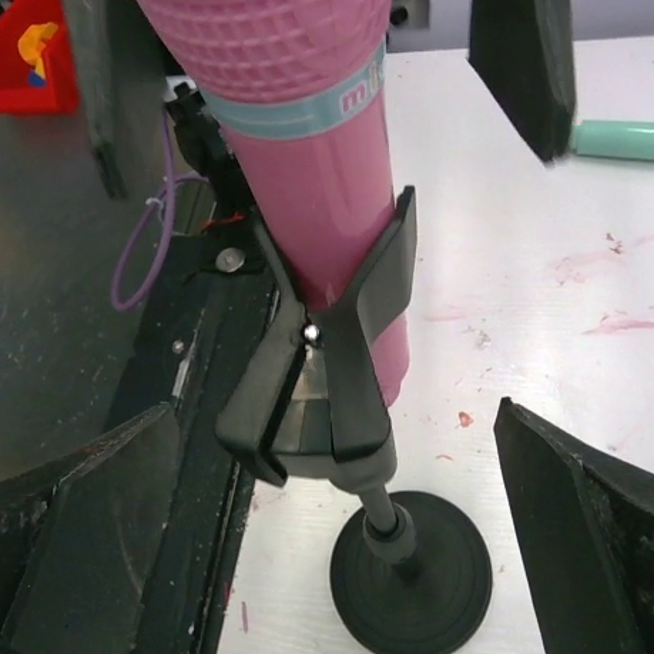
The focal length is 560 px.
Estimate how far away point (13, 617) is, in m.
0.078
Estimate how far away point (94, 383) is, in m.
0.509
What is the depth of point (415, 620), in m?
0.359
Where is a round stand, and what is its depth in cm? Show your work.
Pixel: (409, 620)
Edge pixels: (339, 614), (483, 542)
Span in pixels = sqrt((483 - 339)^2 + (614 - 542)^2) = 161 px
Real span ≈ 10.8 cm
Depth = focal length * real span / span in pixels = 560 * 10.8 / 161 = 37.6 cm
